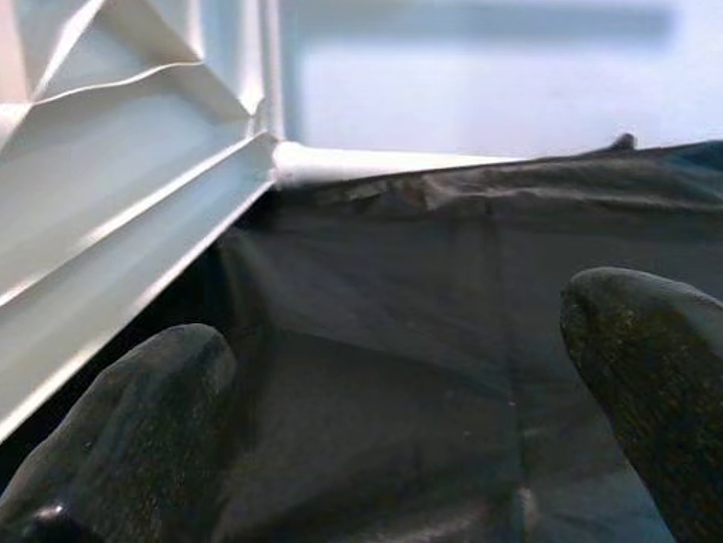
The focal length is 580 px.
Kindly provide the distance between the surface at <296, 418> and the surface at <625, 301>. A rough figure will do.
About 17cm apart.
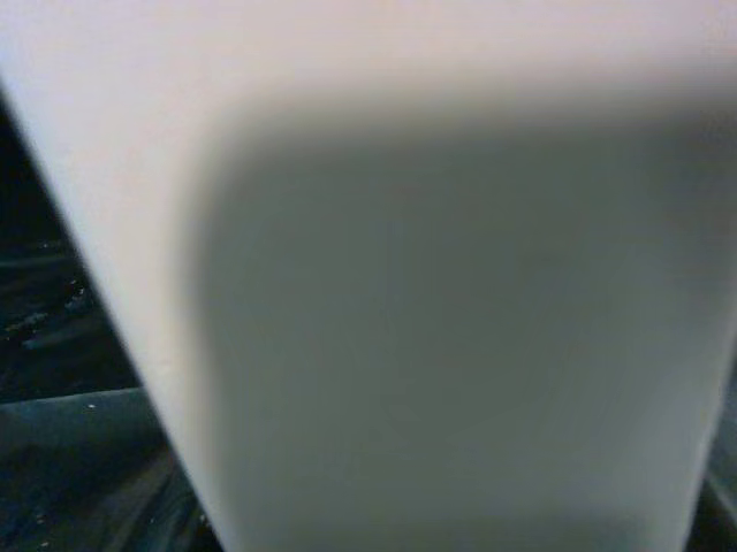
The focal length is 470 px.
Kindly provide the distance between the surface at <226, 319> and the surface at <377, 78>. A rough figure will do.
About 4cm apart.
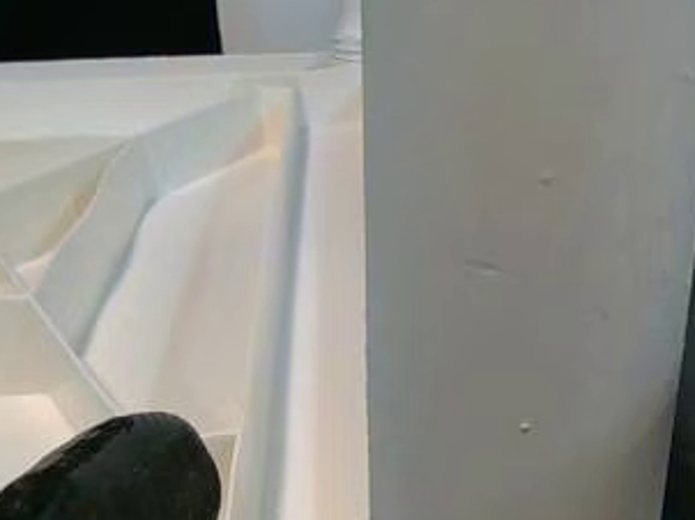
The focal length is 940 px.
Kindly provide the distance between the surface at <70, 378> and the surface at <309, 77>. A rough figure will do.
About 31cm apart.
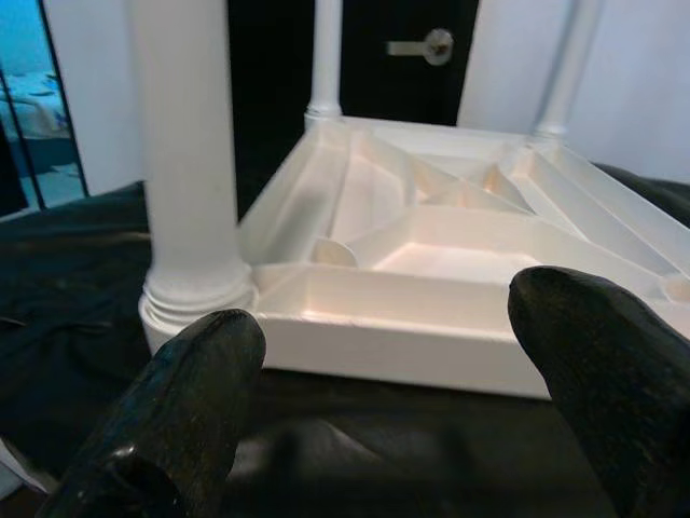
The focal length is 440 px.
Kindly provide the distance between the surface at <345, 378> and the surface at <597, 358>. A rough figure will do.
About 15cm apart.
